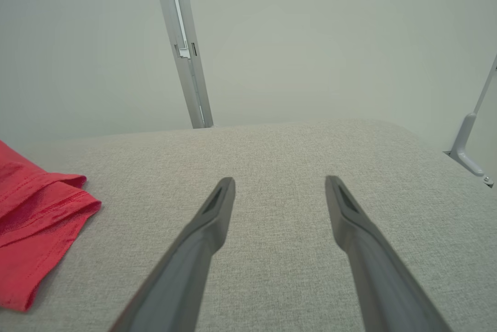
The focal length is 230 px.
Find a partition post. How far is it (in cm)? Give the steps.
Pixel: (187, 65)
Edges: (175, 65), (200, 60)
Span in the image = √((200 - 175)² + (65 - 60)²) = 25 px
Actual span ≈ 7.6 cm
Depth = focal length × actual span / span in the image = 230 × 7.6 / 25 = 69.9 cm
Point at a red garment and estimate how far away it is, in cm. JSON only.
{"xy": [19, 216], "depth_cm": 23.1}
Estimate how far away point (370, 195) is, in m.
0.274
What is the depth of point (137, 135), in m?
0.452
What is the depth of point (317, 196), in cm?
27.1
